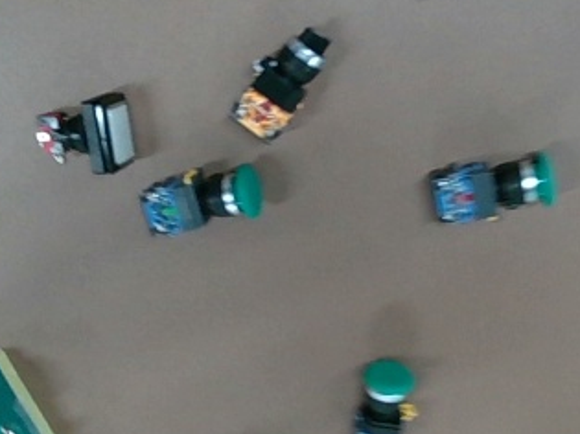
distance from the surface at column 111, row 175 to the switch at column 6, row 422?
Around 21.6 cm.

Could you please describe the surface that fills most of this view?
It is a smooth, plain, brownish-grey surface.

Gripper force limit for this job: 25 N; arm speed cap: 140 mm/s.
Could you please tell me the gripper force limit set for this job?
The gripper force limit is 25 N.

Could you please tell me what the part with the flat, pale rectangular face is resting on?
It is resting on a plain brownish-grey surface.

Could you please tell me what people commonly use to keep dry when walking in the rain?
An umbrella or a raincoat

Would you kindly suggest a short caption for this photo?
Push-button switches scattered on a plain surface

